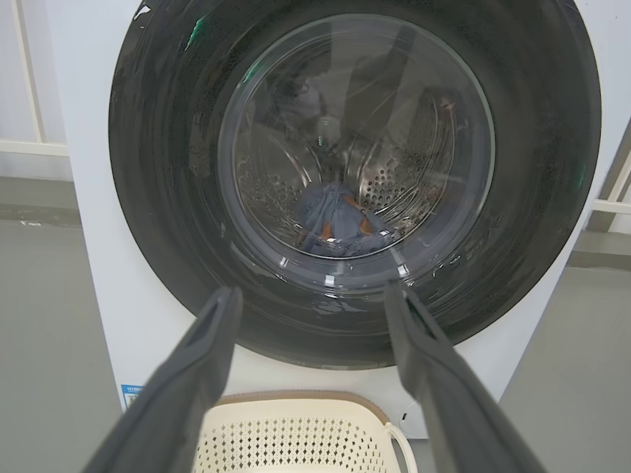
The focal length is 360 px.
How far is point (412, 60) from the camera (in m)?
0.342
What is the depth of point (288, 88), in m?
0.363
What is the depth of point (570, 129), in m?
0.321
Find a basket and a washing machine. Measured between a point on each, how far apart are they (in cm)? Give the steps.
Basket: pixel (293, 450), depth: about 52.7 cm
Washing machine: pixel (414, 96), depth: about 36.9 cm
Gap in the image plane: about 48.4 cm
Depth gap = 52.7 - 36.9 = 15.8 cm
Distance = sqrt(gap in the image plane^2 + depth gap^2) = sqrt(48.4^2 + 15.8^2) = 50.9 cm
